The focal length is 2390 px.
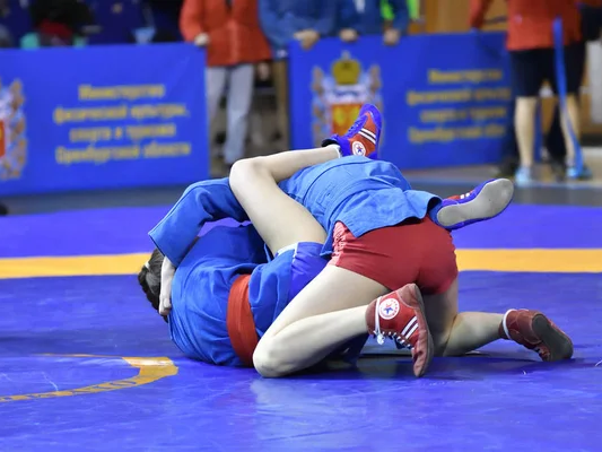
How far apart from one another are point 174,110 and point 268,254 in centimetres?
922

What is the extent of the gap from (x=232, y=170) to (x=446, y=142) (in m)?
10.7

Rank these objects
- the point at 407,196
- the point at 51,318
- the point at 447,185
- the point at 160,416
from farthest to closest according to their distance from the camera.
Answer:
the point at 447,185 → the point at 51,318 → the point at 407,196 → the point at 160,416

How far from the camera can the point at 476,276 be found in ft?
30.1

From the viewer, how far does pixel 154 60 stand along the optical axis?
1577 centimetres

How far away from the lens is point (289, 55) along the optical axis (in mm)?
16544

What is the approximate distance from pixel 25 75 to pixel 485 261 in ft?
19.5

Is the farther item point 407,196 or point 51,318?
point 51,318

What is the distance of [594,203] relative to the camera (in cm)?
1325

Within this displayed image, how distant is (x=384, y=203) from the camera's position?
6.34 meters

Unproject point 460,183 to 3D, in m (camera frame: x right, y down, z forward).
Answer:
(1.03, -0.27, 15.50)

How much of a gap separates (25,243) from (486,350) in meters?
5.11

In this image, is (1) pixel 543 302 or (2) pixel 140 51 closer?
(1) pixel 543 302

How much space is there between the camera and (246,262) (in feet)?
22.4

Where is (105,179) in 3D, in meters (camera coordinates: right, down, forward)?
(-1.28, -0.31, 15.65)

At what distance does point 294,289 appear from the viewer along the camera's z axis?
20.6 ft

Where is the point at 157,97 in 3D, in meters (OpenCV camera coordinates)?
(-0.95, -0.85, 15.80)

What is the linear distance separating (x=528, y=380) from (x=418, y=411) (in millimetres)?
628

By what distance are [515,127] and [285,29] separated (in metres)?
1.76

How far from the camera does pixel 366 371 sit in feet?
20.9

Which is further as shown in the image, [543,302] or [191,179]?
[191,179]

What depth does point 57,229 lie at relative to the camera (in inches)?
490

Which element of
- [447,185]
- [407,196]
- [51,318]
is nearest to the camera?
[407,196]
